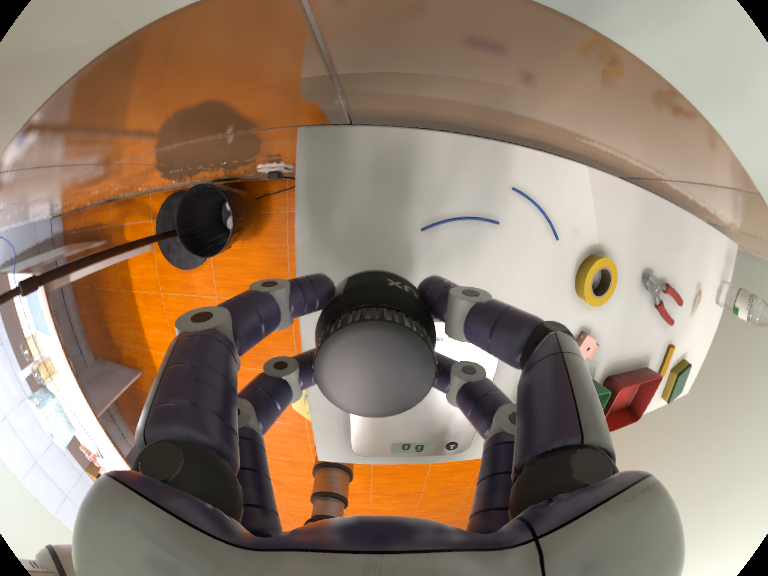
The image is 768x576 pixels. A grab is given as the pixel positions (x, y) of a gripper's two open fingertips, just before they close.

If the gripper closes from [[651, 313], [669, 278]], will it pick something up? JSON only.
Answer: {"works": true}

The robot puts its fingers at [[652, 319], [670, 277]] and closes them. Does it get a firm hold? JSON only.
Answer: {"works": true}

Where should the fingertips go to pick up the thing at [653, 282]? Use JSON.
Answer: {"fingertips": [[652, 314], [669, 278]]}

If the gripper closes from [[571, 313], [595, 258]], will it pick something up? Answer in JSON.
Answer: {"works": false, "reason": "finger_hits_object"}

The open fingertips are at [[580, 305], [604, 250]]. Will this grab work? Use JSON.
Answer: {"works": true}

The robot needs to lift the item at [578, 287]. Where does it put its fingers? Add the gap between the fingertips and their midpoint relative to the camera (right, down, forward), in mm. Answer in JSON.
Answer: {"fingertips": [[581, 308], [605, 247]], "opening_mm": 83, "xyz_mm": [260, -11, 271]}

